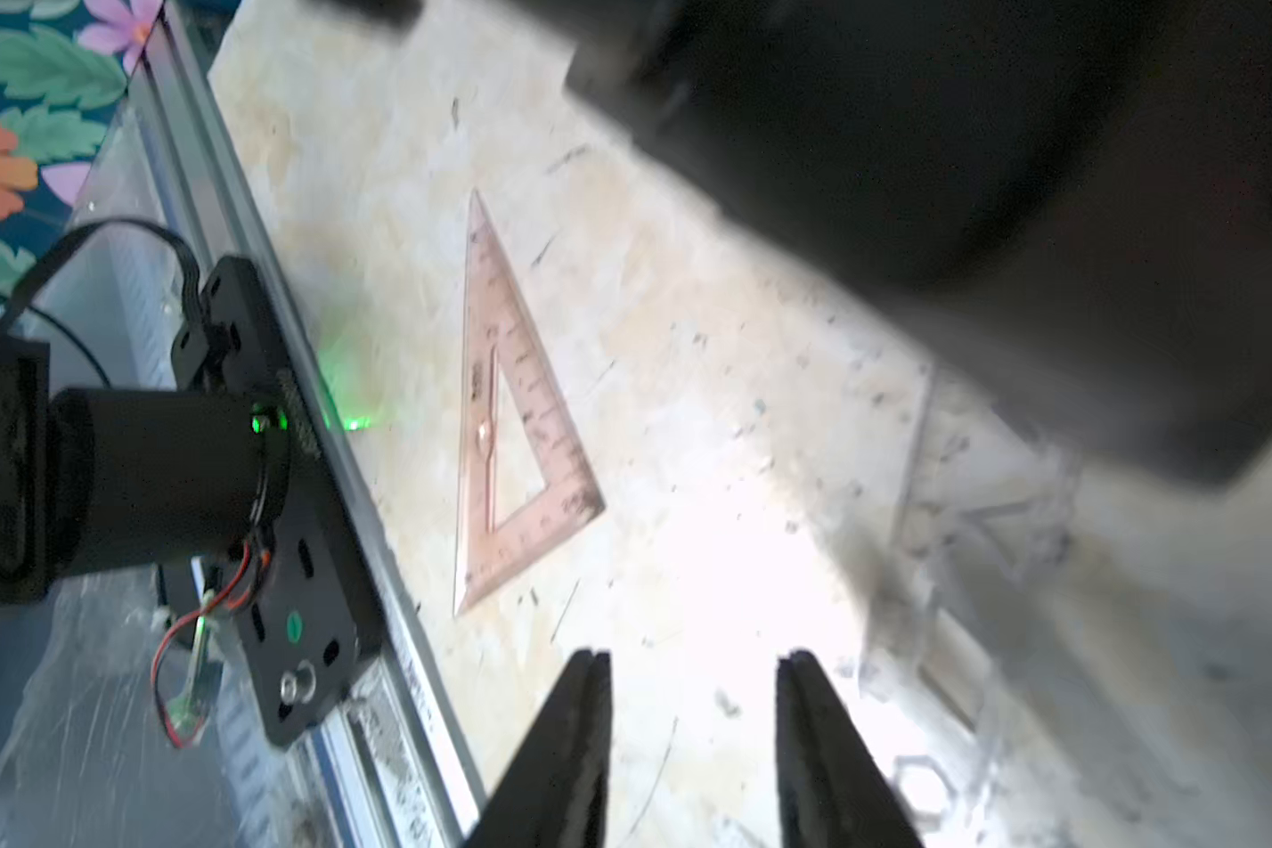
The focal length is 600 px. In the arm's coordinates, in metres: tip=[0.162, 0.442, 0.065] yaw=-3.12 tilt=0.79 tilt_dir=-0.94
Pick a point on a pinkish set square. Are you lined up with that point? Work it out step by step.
Pinkish set square: pixel (514, 425)
Spot straight below the gripper: (799, 606)
Gap right in the image ≈ -0.093 m
Gap up in the image ≈ 0.041 m
Image right, in the arm's axes = (cos(yaw), sin(yaw)) = (cos(-3.12), sin(-3.12)) = (-1.000, -0.022)
Image up, in the arm's axes = (-sin(yaw), cos(yaw)) = (0.022, -1.000)
Move = gap right × image right + gap up × image up = -0.093 × (-1.000, -0.022) + 0.041 × (0.022, -1.000) = (0.094, -0.039) m
Target = tip + move = (0.162, 0.442) + (0.094, -0.039) = (0.256, 0.403) m
Length of the move = √(0.094² + (-0.039)²) = 0.102 m
Lined up (within 0.02 m)? 0.102 ≥ 0.02, so no
